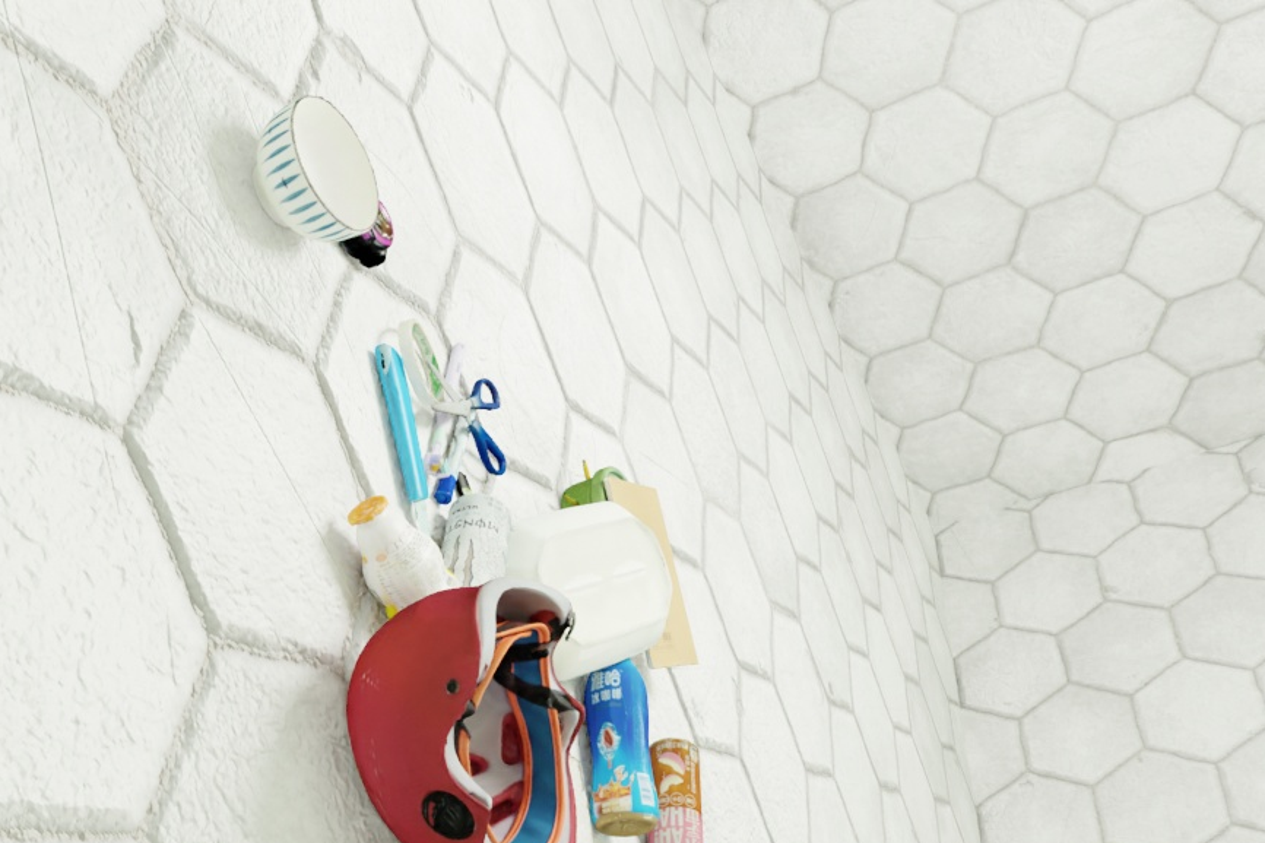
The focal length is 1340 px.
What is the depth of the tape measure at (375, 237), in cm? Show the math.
Edge pixels: (386, 210), (345, 253)
Actual span ≈ 5.3 cm
Apparent span = √((386 - 345)² + (253 - 210)²) = 59 px
Depth = focal length · actual span / apparent span = 1340 · 5.3 / 59 = 120.4 cm
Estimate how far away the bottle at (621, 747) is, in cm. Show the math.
Edge pixels: (610, 666), (628, 836)
Actual span ≈ 17.1 cm
Apparent span = √((628 - 610)² + (836 - 666)²) = 171 px
Depth = focal length · actual span / apparent span = 1340 · 17.1 / 171 = 134.0 cm
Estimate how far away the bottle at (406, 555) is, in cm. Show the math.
Edge pixels: (368, 497), (420, 599)
Actual span ≈ 9.0 cm
Apparent span = √((420 - 368)² + (599 - 497)²) = 114 px
Depth = focal length · actual span / apparent span = 1340 · 9.0 / 114 = 105.8 cm
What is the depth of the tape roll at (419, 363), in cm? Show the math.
Edge pixels: (407, 320), (435, 404)
Actual span ≈ 8.0 cm
Apparent span = √((435 - 407)² + (404 - 320)²) = 89 px
Depth = focal length · actual span / apparent span = 1340 · 8.0 / 89 = 120.4 cm
